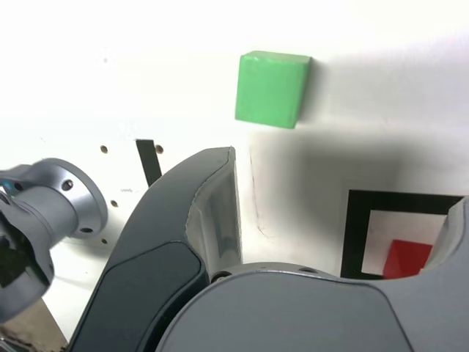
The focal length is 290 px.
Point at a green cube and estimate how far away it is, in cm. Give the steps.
Position in the image: (272, 77)
Edge pixels: (238, 84), (302, 92)
Apparent size = √((302 - 238)² + (92 - 84)²) = 64 px
Physical size ≈ 3.9 cm
Distance = focal length × physical size / apparent size = 290 × 3.9 / 64 = 17.7 cm
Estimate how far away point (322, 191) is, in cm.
23.9
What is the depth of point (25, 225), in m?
0.261
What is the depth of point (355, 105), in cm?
19.9
